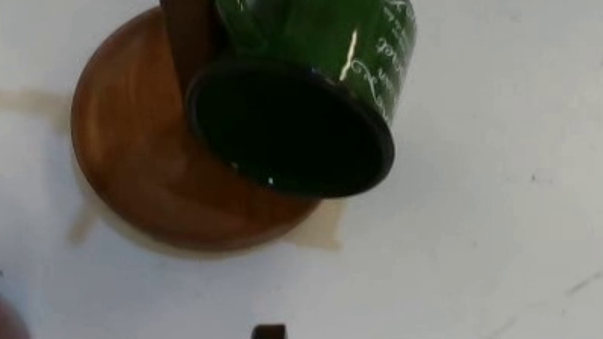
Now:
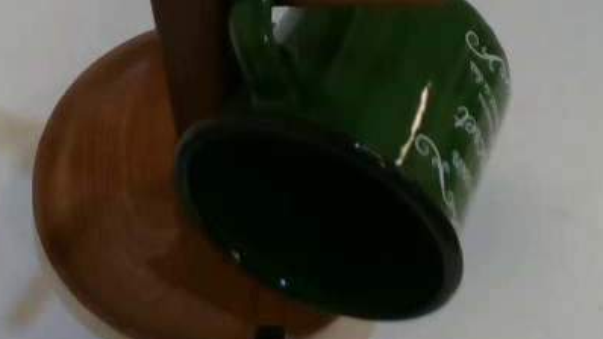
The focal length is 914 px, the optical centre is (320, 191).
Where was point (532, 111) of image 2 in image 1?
[443, 40]
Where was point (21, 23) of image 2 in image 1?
[37, 17]
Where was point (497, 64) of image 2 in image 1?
[403, 6]
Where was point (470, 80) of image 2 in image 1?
[385, 20]
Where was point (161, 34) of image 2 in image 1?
[166, 11]
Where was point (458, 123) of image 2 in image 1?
[379, 50]
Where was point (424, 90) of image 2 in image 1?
[354, 30]
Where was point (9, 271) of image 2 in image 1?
[62, 206]
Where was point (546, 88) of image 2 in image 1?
[452, 21]
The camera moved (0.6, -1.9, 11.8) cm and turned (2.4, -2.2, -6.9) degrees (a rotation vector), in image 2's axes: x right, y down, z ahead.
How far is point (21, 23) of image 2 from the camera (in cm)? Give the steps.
Same point in image 1: (37, 17)
Lens distortion: small
Without the rotation = (37, 17) rotated by (-2.4, 2.2, 6.9) degrees = (97, 28)
Disparity in x = 97 - 21 = 76 px
Pixels from centre = 97 - 320 = -223 px
Depth = (focal length * move right - pixels from centre * move ahead) / disparity = (914 * 0.6 - (-223) * 11.8) / 76 = (548.4 - (-2631.4)) / 76 = 3179.8 / 76 = 41.8 cm
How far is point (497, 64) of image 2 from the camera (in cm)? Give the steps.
Same point in image 1: (403, 6)
Lens distortion: small
Without the rotation = (403, 6) rotated by (-2.4, 2.2, 6.9) degrees = (457, 58)
Disparity in x = 457 - 497 = -40 px
Pixels from centre = 457 - 320 = 137 px
Depth = (focal length * move right - pixels from centre * move ahead) / disparity = (914 * 0.6 - 137 * 11.8) / (-40) = (548.4 - 1616.6) / (-40) = -1068.2 / (-40) = 26.7 cm
